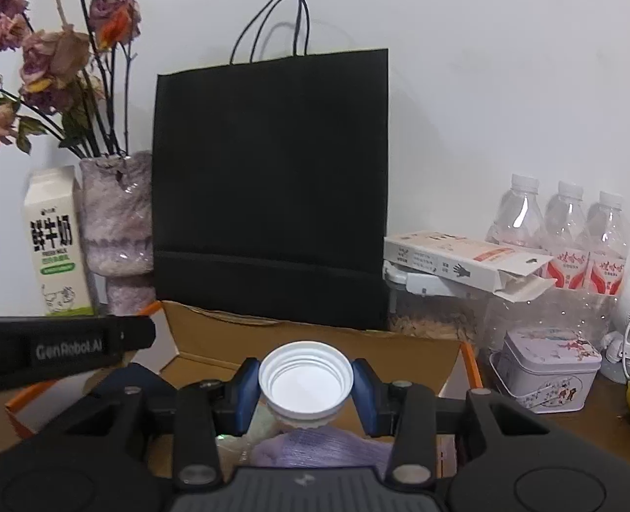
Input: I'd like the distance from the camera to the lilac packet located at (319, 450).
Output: around 20 cm
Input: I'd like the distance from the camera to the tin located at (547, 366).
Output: around 28 cm
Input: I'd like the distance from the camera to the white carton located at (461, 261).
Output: around 29 cm
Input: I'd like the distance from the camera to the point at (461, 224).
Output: around 41 cm
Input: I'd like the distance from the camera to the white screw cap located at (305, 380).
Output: around 13 cm
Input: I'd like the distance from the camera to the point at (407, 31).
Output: around 36 cm
